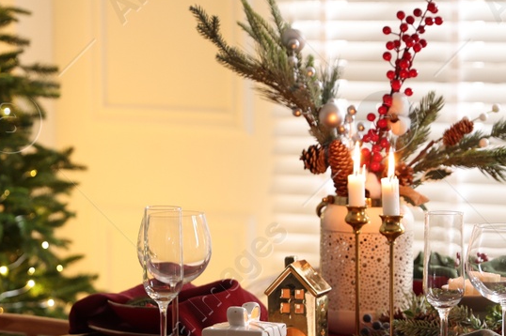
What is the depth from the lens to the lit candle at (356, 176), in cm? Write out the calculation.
Edge pixels: (357, 144), (357, 208)
True span across the line of sight ≈ 9.4 cm
Span in the image = 208 − 144 = 64 px
Focal length ≈ 1510 px
Distance from the camera = focal length × true span ÷ span in the image = 1510 × 9.4 ÷ 64 = 221.8 cm
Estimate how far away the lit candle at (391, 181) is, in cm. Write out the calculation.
Edge pixels: (389, 146), (391, 216)
True span across the line of sight ≈ 10.1 cm
Span in the image = √((391 − 389)² + (216 − 146)²) = 70 px
Distance from the camera = focal length × true span ÷ span in the image = 1510 × 10.1 ÷ 70 = 217.9 cm
